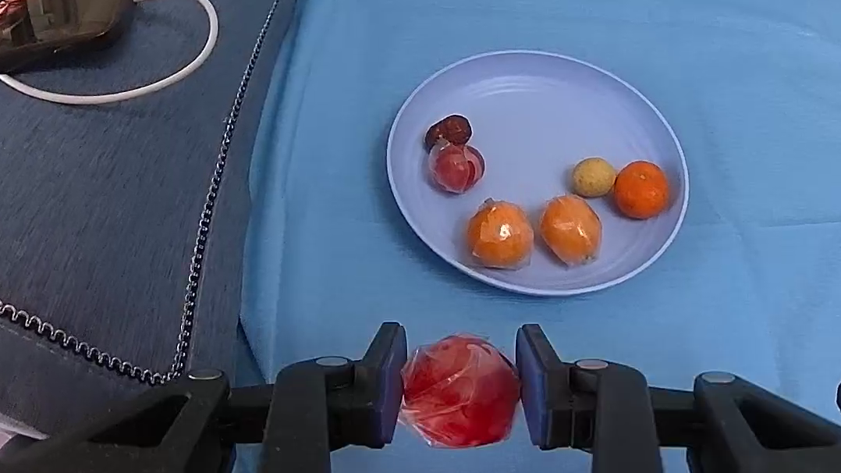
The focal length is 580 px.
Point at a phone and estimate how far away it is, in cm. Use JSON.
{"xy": [10, 26], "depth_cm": 22.2}
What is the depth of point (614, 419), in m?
0.082
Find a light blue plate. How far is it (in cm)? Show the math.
Position in the image: (539, 113)
Edges: (395, 120), (680, 227)
Size in pixels = √((680 − 395)² + (227 − 120)²) = 304 px
True size ≈ 20.0 cm
Distance from the camera = focal length × true size ÷ size in pixels = 580 × 20.0 ÷ 304 = 38.2 cm
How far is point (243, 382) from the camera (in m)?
0.287
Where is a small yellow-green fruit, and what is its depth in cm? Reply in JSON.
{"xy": [590, 177], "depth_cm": 37.2}
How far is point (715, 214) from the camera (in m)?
0.382
